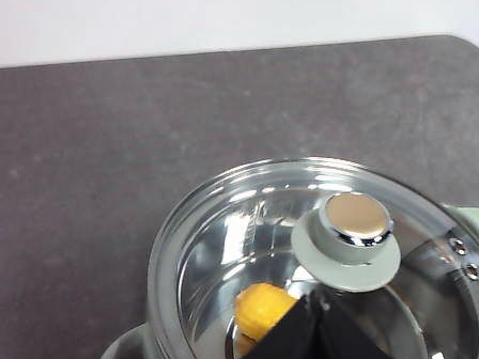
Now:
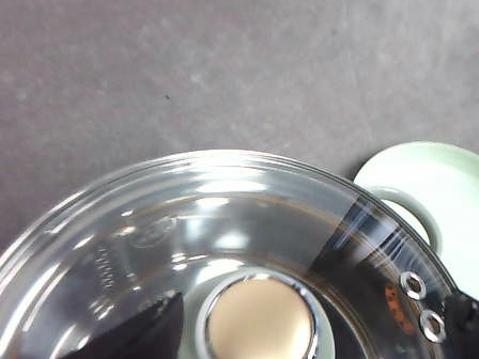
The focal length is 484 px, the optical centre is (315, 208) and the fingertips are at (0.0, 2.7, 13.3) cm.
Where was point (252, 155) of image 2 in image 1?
[352, 165]
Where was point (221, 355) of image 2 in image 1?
[335, 223]
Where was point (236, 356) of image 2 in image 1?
[342, 225]
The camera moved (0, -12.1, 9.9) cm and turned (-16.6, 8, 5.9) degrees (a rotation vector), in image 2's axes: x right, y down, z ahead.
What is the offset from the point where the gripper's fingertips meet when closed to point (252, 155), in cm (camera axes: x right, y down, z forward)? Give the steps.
In image 1: (352, 165)
Lens distortion: small
With the camera's turn undone = (352, 165) rotated by (16.6, -8, -5.9) degrees = (272, 15)
Disparity in y = 15 - 155 = -140 px
Pixels from centre = 15 - 208 = -193 px
Depth = (focal length * move down - pixels from centre * move ahead) / disparity = (484 * (-12.1) - (-193) * 9.9) / (-140) = (-5856.4 - (-1910.7)) / (-140) = -3945.7 / (-140) = 28.2 cm
Right of the camera = (x - centre x) * depth / focal length = (252 - 315) * 28.2 / 484 = -3.7 cm
Down from the camera = (y - centre y) * depth / focal length = (155 - 208) * 28.2 / 484 = -3.1 cm
From the fingertips = (right, down, depth) - fingertips = (-3.7, -3.1, 28.2) - (0.0, 2.7, 13.3) = (-3.7, -5.8, 14.9) cm
Between the fingers? no
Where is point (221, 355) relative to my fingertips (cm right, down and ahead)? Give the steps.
In image 1: (335, 223)
Lens distortion: small
With the camera's turn undone = (335, 223) rotated by (16.6, -8, -5.9) degrees = (260, 81)
Disparity in y = 81 - 355 = -274 px
Pixels from centre = 81 - 208 = -127 px
Depth = (focal length * move down - pixels from centre * move ahead) / disparity = (484 * (-12.1) - (-127) * 9.9) / (-274) = (-5856.4 - (-1257.3)) / (-274) = -4599.1 / (-274) = 16.8 cm
Right of the camera = (x - centre x) * depth / focal length = (221 - 315) * 16.8 / 484 = -3.3 cm
Down from the camera = (y - centre y) * depth / focal length = (355 - 208) * 16.8 / 484 = 5.1 cm
From the fingertips = (right, down, depth) - fingertips = (-3.3, 5.1, 16.8) - (0.0, 2.7, 13.3) = (-3.3, 2.4, 3.5) cm
Between the fingers? no
